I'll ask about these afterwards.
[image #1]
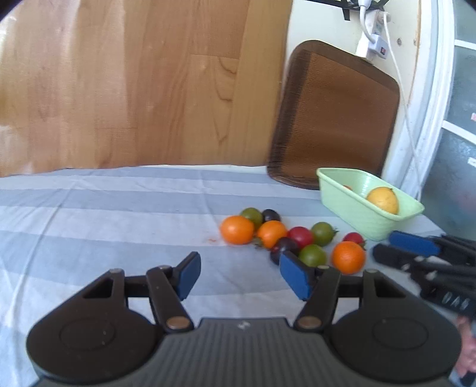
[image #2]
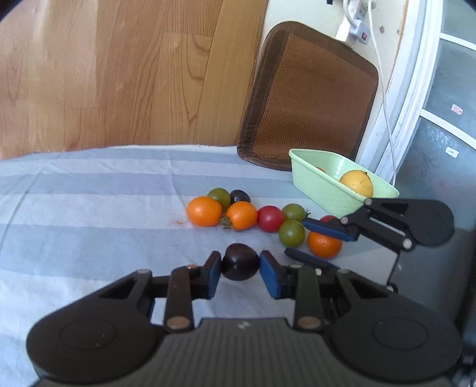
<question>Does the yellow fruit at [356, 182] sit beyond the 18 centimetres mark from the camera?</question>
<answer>yep</answer>
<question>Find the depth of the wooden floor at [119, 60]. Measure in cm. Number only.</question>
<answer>27.7</answer>
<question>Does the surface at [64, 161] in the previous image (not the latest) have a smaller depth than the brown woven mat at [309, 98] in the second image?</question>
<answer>yep</answer>
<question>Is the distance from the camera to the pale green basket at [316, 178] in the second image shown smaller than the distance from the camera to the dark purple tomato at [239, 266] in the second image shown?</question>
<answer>nope</answer>
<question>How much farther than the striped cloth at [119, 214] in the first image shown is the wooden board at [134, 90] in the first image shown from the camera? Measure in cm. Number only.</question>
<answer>8.5</answer>
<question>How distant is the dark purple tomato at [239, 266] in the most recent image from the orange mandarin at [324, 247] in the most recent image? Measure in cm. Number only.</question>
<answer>10.9</answer>
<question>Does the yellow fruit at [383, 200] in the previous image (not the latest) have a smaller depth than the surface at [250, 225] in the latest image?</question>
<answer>nope</answer>
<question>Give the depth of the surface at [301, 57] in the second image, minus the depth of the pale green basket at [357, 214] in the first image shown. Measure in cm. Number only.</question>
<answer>6.9</answer>
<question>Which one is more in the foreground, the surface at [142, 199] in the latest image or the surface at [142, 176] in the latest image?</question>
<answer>surface at [142, 199] in the latest image</answer>
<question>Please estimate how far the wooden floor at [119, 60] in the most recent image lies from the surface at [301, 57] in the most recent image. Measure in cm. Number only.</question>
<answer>34.3</answer>
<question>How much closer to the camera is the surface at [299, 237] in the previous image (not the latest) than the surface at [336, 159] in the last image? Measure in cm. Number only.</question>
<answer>20.5</answer>
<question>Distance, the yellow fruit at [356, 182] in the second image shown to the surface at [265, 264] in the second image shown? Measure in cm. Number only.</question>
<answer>26.5</answer>
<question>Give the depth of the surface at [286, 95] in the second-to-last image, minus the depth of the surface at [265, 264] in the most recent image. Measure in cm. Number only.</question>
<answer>26.4</answer>
